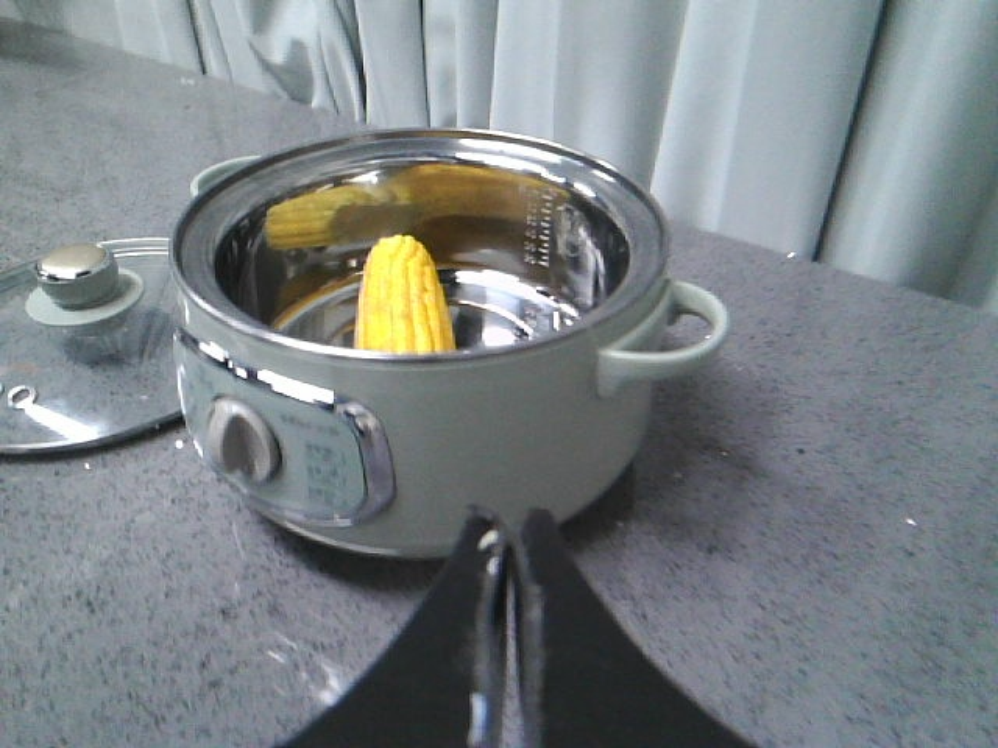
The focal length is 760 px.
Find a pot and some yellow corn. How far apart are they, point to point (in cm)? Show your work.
Pot: at (501, 421), depth ≈ 30.1 cm
Yellow corn: at (403, 298), depth ≈ 38.9 cm
Difference in the image plane ≈ 7.5 cm
Depth difference = 38.9 - 30.1 = 8.8 cm
Straight-line distance = √(difference in the image plane² + depth difference²) = √(7.5² + 8.8²) = 11.6 cm
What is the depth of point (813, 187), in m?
0.588
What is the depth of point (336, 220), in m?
0.454
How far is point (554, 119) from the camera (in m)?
0.682
